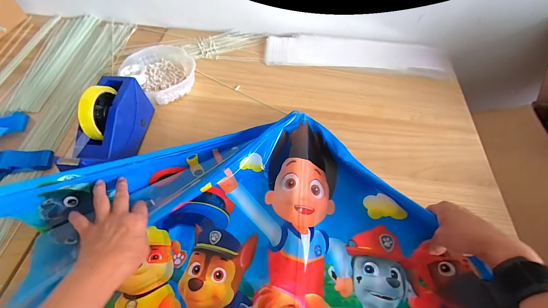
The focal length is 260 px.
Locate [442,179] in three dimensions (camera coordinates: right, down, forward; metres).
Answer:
(0.322, 0.050, 0.494)

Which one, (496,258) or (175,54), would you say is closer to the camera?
(496,258)

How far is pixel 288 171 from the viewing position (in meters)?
0.46

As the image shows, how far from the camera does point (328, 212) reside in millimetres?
442

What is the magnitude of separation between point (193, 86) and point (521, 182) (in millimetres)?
806

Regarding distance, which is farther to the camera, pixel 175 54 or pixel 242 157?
pixel 175 54

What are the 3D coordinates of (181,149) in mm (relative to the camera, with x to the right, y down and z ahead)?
(-163, -8, 455)

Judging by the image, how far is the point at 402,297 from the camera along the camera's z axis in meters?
0.37

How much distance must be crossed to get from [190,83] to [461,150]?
23.20 inches

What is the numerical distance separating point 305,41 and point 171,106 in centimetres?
38.2

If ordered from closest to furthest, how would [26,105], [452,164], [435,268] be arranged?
[435,268], [452,164], [26,105]

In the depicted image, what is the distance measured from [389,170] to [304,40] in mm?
402

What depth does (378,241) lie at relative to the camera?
1.364 ft

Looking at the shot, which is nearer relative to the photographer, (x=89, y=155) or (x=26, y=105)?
(x=89, y=155)

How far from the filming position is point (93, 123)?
0.41m

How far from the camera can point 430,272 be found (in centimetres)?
38.4

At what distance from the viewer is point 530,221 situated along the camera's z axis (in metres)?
0.57

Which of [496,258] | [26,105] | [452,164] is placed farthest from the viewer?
[26,105]

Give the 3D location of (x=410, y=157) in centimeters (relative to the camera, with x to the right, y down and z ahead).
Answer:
(27.2, 0.6, 51.7)

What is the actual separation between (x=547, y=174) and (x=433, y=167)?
0.28 meters

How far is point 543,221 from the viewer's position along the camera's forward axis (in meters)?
0.54

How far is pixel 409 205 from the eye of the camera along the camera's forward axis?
41.2 centimetres

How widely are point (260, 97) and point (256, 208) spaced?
27.2cm
